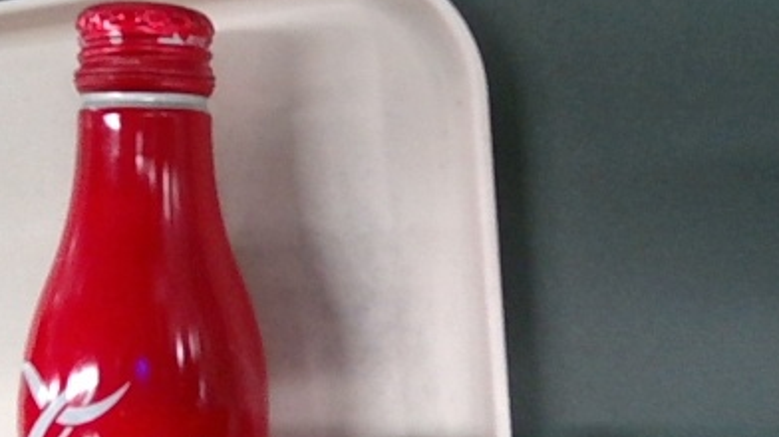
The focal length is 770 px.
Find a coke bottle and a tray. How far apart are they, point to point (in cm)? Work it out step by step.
Coke bottle: pixel (146, 392), depth ≈ 13.7 cm
Tray: pixel (414, 132), depth ≈ 17.8 cm
Gap across the image ≈ 7.4 cm
Depth gap = 17.8 − 13.7 = 4.1 cm
Straight-line distance = √(gap across the image² + depth gap²) = √(7.4² + 4.1²) = 8.5 cm
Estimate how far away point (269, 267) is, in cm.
18.8
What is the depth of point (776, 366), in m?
0.165
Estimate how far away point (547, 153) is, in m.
0.174
